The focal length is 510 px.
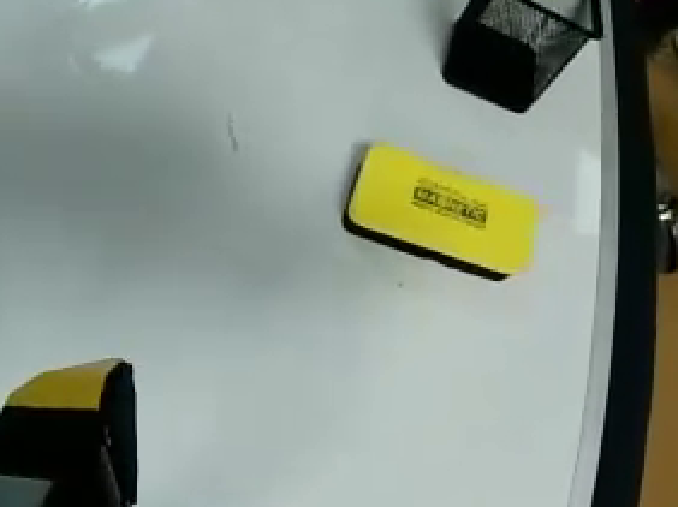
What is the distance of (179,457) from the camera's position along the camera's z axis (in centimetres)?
23.8

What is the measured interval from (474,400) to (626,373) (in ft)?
0.387

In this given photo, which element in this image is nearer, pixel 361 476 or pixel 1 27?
pixel 361 476

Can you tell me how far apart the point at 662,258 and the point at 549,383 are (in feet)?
4.304

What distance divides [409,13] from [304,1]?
0.085 m

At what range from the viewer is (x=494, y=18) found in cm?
28.6

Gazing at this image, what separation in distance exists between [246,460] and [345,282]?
0.371ft

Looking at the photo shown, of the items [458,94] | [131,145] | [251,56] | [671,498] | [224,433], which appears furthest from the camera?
[671,498]

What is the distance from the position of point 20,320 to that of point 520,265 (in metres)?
0.284

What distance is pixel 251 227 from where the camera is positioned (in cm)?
28.4

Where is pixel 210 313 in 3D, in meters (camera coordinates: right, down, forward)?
(-0.069, 0.033, 0.265)

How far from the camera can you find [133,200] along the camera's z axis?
27.4cm

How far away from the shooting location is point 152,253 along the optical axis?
0.878ft

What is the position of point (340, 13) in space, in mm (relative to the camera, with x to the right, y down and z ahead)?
(-3, -177, 347)

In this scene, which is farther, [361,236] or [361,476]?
[361,236]

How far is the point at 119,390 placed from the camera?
105mm

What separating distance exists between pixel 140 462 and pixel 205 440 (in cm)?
3.8

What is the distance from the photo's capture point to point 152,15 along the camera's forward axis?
0.314 m

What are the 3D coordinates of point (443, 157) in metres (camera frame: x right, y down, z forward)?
(0.069, -0.063, 0.325)

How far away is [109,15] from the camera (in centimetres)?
30.6

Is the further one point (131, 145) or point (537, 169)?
point (537, 169)

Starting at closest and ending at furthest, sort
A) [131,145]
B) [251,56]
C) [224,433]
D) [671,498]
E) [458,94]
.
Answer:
1. [224,433]
2. [131,145]
3. [251,56]
4. [458,94]
5. [671,498]

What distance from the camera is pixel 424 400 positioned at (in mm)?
272
